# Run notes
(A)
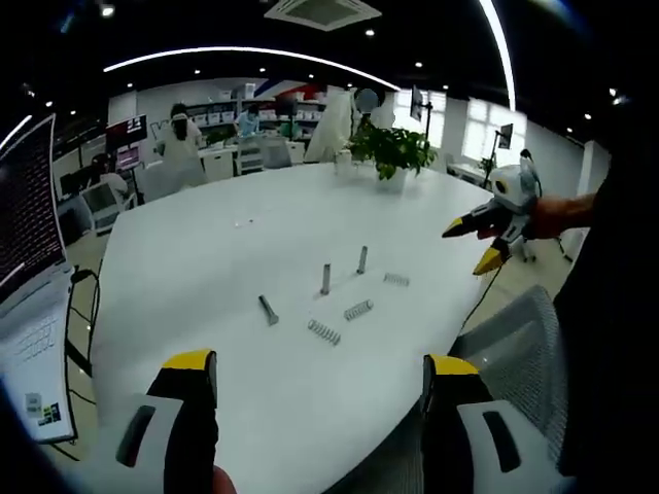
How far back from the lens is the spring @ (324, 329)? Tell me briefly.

Roughly 31.5 centimeters.

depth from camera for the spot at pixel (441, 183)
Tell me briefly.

Looks like 129.5 centimeters.

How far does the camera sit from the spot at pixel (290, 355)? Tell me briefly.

Close to 27.4 centimeters.

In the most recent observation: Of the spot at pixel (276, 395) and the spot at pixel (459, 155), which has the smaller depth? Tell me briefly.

The spot at pixel (276, 395), by the look of it.

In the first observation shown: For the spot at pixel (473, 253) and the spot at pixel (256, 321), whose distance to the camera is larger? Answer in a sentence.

The spot at pixel (473, 253) is further.

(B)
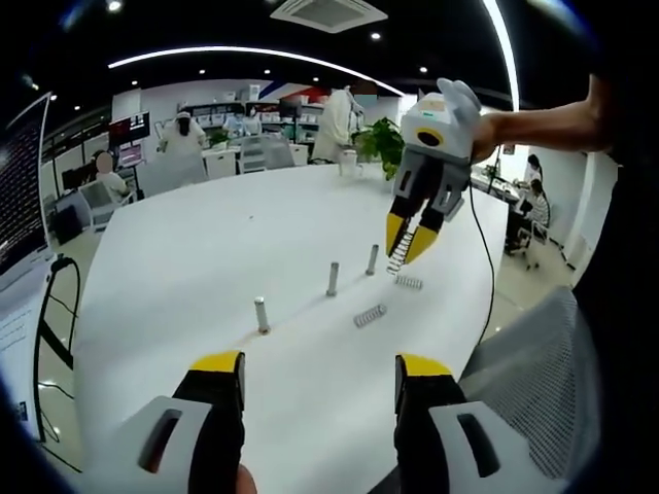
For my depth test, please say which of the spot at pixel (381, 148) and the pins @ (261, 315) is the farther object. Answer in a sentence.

The more distant is the spot at pixel (381, 148).

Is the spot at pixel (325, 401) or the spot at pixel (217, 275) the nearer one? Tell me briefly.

the spot at pixel (325, 401)

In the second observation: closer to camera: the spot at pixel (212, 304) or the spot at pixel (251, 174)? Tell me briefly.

Looks like the spot at pixel (212, 304).

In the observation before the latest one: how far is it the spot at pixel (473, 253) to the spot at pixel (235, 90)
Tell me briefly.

614.9 centimeters or so.

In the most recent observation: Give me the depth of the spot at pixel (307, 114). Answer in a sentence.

That's 474.3 centimeters.

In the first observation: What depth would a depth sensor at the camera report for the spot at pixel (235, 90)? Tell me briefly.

Looks like 405.6 centimeters.

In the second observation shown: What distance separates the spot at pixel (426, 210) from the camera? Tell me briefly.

Somewhere near 21.4 centimeters.

